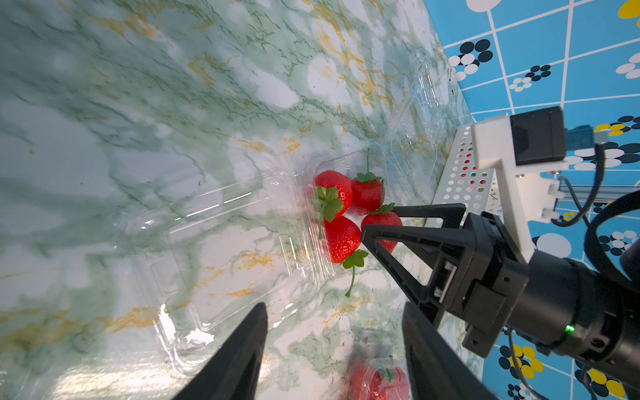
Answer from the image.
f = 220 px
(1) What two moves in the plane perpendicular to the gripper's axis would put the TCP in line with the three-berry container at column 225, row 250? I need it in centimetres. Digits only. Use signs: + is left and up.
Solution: (7.4, -2.1)
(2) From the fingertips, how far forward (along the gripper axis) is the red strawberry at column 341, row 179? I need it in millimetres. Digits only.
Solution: 114
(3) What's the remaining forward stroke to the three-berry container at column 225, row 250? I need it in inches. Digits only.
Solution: 2.4
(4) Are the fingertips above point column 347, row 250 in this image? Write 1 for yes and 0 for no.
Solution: 0
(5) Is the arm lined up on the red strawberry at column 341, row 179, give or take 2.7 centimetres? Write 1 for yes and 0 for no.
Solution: 1
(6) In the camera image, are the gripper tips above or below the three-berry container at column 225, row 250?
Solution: below
